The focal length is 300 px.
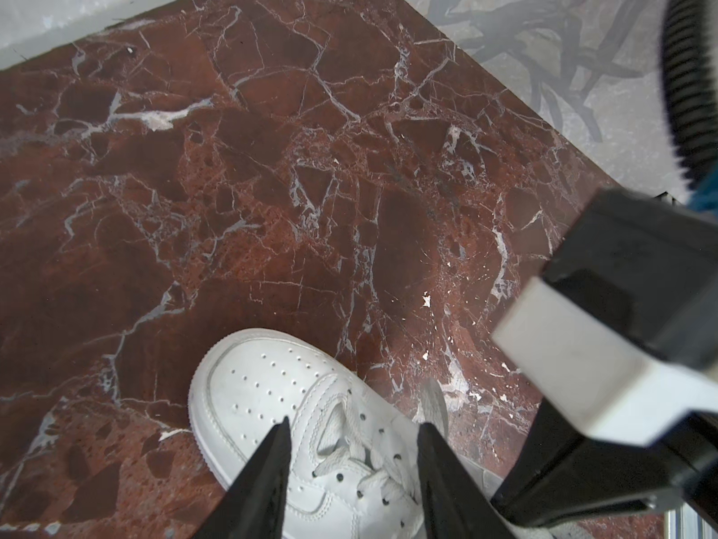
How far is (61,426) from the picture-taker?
0.18 metres

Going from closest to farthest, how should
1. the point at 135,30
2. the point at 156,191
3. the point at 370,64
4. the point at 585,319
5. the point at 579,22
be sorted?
the point at 585,319, the point at 156,191, the point at 135,30, the point at 370,64, the point at 579,22

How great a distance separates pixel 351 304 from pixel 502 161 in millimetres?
307

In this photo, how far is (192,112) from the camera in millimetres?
283

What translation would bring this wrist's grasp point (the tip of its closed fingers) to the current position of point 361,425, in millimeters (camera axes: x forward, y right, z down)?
(71, 3, 29)

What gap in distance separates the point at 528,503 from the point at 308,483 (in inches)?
4.16

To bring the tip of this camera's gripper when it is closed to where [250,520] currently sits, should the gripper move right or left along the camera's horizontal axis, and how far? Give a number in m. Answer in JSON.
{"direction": "left", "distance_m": 0.020}

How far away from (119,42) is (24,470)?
1.083 ft

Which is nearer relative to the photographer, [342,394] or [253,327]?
[342,394]

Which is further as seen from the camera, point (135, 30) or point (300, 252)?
point (135, 30)

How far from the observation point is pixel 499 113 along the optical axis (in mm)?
464

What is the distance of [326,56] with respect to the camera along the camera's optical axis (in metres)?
0.38

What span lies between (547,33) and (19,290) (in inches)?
27.87

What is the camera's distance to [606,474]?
4.29 inches

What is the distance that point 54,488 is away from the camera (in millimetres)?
169

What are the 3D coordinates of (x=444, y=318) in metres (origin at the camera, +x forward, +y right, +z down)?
(0.299, 0.083, 0.045)

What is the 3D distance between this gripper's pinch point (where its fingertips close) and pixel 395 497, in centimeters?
8.9

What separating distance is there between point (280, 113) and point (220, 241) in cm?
15.3

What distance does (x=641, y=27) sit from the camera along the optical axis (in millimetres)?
439

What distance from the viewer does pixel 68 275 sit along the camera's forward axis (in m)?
0.21

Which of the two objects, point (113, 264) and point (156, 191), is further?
point (156, 191)

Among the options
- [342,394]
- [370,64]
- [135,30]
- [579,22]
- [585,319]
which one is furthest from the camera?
[579,22]

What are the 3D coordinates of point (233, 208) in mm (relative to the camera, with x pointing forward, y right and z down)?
(264, -111, -50)

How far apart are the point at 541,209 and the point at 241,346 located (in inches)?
16.28

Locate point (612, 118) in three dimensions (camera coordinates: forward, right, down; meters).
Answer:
(0.522, 0.432, -0.241)

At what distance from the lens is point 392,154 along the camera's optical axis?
355mm

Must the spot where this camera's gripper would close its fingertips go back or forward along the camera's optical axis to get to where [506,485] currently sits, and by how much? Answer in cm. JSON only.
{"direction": "forward", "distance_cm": 3.9}
